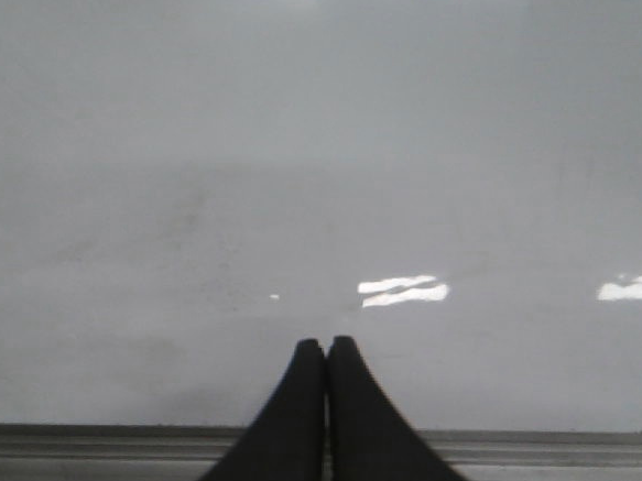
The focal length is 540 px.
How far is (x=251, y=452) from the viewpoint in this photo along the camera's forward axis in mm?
74

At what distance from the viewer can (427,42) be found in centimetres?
15.5

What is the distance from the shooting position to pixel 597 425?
0.496 ft

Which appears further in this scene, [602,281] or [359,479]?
[602,281]

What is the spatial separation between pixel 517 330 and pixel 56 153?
140 millimetres

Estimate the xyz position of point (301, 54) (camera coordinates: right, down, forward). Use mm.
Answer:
(-6, -54, 155)

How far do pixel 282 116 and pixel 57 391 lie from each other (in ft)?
0.327

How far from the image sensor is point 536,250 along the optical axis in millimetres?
153

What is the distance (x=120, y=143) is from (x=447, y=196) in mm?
95

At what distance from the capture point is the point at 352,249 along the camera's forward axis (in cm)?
15.3

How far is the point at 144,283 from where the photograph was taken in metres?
0.154

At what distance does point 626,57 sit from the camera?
154 mm

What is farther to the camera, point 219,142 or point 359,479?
point 219,142

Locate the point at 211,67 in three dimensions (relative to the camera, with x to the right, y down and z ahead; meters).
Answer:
(-0.031, -0.050, 0.155)

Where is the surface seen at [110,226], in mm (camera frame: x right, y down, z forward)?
(-60, -4, 154)

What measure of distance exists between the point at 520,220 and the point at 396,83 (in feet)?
0.173

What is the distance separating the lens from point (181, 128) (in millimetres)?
154

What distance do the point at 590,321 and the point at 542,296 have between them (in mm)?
15

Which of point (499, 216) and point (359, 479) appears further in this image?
point (499, 216)

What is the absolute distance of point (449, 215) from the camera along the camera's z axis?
0.154 metres

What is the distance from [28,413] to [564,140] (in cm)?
16.9
